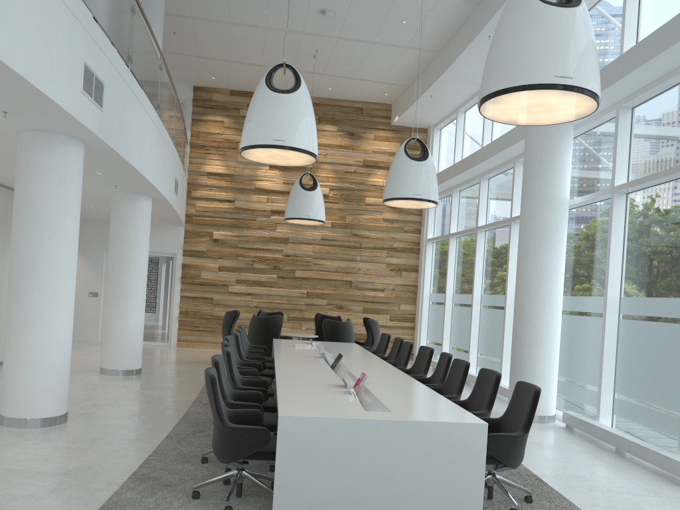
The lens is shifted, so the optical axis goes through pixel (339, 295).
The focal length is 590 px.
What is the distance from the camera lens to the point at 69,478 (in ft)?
15.3

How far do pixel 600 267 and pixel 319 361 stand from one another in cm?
402

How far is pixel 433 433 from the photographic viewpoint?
4176 millimetres

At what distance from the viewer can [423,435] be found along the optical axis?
4168 mm

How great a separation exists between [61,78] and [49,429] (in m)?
3.49

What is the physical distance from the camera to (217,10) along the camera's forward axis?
10.9 metres

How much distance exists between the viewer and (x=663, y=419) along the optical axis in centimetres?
650

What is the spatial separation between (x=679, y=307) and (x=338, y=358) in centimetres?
395

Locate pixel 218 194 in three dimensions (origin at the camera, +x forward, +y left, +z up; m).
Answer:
(15.12, 3.13, 2.61)

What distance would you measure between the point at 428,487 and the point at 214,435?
1578 mm

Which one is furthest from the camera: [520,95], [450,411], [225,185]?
[225,185]

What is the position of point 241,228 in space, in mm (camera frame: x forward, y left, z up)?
(15200, 2545, 1730)

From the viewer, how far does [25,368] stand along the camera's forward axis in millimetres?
6111

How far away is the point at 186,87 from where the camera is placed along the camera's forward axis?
15.1 m

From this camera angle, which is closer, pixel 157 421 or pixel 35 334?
pixel 35 334

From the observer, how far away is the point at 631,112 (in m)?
7.51

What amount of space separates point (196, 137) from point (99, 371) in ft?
23.9

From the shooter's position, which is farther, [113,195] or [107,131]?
[113,195]

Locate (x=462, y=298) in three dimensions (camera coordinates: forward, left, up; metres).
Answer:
(13.21, -2.75, -0.06)

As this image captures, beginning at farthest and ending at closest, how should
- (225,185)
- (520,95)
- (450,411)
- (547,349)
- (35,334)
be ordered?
(225,185) > (547,349) > (35,334) > (450,411) > (520,95)

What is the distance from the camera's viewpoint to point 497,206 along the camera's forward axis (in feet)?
38.5

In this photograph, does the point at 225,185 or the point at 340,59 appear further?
the point at 225,185

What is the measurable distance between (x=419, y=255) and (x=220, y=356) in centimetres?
1075
